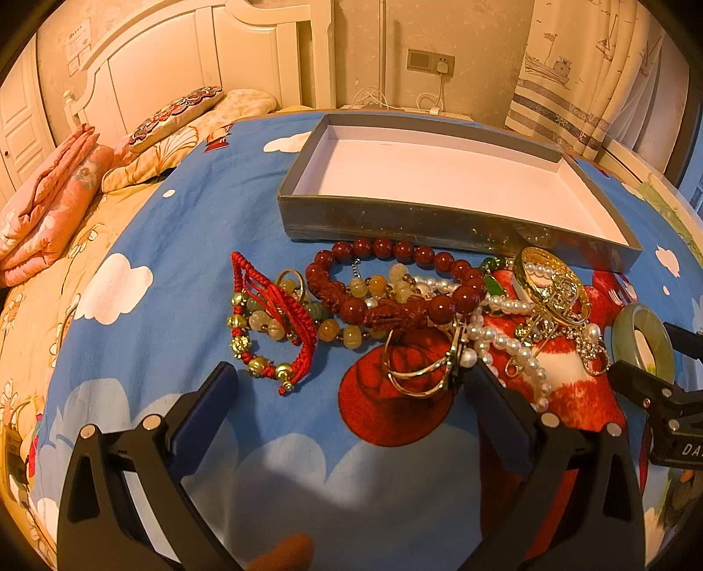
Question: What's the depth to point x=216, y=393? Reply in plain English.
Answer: Point x=216, y=393 sits about 88 millimeters away.

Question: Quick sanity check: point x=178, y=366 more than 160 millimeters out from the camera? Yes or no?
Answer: no

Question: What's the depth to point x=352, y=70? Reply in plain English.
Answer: Estimated at 753 millimeters.

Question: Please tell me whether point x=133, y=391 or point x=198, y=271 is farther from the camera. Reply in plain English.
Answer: Point x=198, y=271 is further.

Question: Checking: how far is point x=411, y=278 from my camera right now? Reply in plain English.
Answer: I'd estimate 129 millimeters.

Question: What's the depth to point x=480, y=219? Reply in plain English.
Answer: Somewhere near 135 millimeters.

